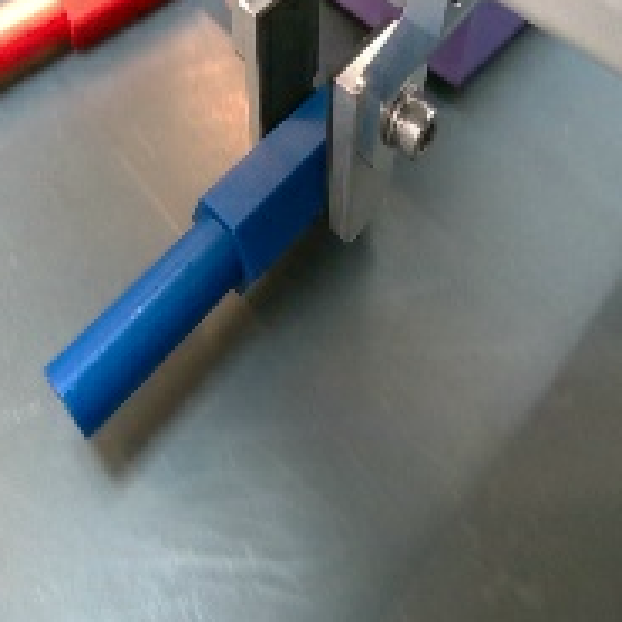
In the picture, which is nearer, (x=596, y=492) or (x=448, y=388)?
(x=596, y=492)

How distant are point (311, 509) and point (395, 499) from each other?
0.019m

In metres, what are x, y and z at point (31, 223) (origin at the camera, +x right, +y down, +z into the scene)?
(-0.085, -0.020, 0.154)

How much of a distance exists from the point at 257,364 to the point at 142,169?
0.066 m

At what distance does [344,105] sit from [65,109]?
11.0cm

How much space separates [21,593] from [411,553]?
8.4 cm

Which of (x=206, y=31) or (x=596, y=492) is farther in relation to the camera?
(x=206, y=31)

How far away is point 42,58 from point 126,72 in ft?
0.111

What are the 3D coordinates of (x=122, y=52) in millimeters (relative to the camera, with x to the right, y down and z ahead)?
(-71, -73, 191)

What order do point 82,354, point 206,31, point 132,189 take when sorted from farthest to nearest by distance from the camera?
point 206,31, point 132,189, point 82,354

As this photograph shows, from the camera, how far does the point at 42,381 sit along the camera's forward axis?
0.132 meters

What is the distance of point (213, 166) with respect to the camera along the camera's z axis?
16.6 cm

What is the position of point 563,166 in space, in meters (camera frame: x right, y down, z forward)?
(0.081, -0.035, 0.170)

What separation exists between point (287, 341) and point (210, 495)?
36mm

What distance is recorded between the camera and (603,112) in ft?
0.598

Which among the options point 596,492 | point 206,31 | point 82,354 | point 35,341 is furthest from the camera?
point 206,31

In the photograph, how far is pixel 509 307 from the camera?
14.6 cm

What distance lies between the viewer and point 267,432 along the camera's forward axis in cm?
12.8

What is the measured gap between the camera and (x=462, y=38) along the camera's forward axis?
6.56 inches

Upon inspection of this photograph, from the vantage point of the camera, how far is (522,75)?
0.624 ft

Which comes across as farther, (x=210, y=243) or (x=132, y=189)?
(x=132, y=189)

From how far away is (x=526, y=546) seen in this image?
3.80 inches

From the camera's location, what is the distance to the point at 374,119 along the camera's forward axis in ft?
0.405
